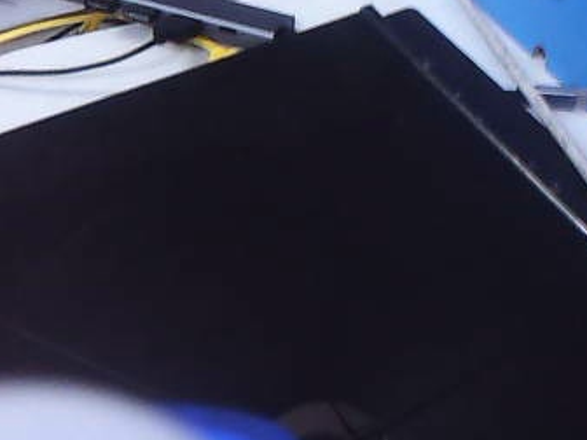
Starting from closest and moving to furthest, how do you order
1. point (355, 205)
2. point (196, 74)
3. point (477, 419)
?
point (477, 419)
point (355, 205)
point (196, 74)

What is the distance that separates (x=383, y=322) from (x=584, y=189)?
0.331 ft

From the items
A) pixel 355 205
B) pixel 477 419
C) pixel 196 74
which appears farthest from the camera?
pixel 196 74

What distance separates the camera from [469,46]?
0.386 m

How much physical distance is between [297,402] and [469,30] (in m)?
0.232

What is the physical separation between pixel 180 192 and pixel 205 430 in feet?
0.311

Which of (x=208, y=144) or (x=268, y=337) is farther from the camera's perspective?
(x=208, y=144)

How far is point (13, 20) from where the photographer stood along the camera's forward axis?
1.426ft

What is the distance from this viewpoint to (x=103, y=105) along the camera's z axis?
336mm

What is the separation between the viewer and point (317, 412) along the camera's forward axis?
244 mm

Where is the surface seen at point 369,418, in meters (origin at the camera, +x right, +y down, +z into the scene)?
(0.023, 0.059, 0.242)

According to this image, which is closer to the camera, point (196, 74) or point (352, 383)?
point (352, 383)

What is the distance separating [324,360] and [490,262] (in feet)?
0.228

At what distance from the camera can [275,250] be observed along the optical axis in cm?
28.4

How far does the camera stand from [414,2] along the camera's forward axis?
1.398ft

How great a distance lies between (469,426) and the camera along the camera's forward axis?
9.39 inches

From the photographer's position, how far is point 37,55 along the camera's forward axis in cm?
40.0

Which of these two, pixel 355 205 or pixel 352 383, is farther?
pixel 355 205

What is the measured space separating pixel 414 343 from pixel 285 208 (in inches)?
2.83

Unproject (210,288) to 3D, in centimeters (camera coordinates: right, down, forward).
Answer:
(-2.7, 2.3, 27.5)

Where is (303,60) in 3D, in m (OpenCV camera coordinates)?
(0.004, -0.071, 0.352)

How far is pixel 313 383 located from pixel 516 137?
0.137m

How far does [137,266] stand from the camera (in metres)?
0.282
